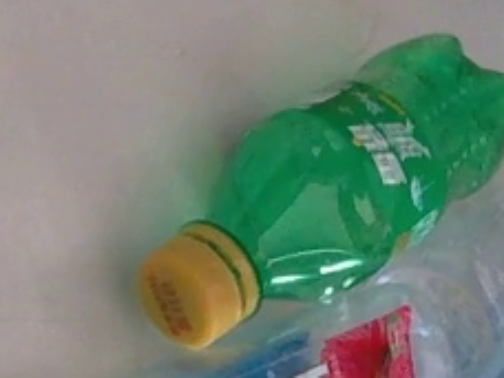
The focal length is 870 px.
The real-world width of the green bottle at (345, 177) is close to 5.5 cm.
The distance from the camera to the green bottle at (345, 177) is 25.2 cm.
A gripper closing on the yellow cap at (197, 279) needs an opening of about 3.1 cm.
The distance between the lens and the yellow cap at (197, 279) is 22.9 cm.
